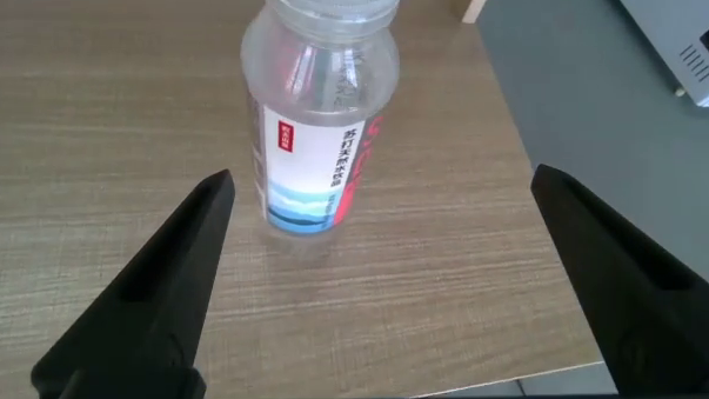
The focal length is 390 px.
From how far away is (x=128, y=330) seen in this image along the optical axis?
0.216ft

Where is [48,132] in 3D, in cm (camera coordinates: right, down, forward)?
(-20.9, -4.6, 25.5)

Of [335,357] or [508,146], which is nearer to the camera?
[335,357]

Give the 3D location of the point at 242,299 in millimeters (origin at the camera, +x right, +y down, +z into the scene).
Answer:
(-68, 61, 230)

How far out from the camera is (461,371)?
23.6 cm

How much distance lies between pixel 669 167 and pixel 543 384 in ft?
5.184

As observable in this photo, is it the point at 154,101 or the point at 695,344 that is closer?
the point at 695,344

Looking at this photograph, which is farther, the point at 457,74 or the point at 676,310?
the point at 457,74

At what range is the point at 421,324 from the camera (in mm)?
244

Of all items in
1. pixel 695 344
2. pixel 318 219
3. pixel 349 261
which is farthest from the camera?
pixel 349 261

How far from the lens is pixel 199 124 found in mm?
279

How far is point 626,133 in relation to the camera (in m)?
1.446

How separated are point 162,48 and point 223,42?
0.159 feet

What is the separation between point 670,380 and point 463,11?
397mm

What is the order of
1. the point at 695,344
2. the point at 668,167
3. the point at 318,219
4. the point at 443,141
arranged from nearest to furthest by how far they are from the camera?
the point at 695,344 → the point at 318,219 → the point at 443,141 → the point at 668,167

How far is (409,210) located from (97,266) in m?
0.205

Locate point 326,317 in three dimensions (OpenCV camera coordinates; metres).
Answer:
(-0.018, 0.073, 0.235)

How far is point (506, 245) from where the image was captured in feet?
0.926

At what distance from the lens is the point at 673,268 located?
76 millimetres

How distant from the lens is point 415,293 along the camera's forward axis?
25.3 centimetres

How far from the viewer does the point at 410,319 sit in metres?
0.244

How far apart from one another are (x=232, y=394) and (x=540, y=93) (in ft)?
5.117
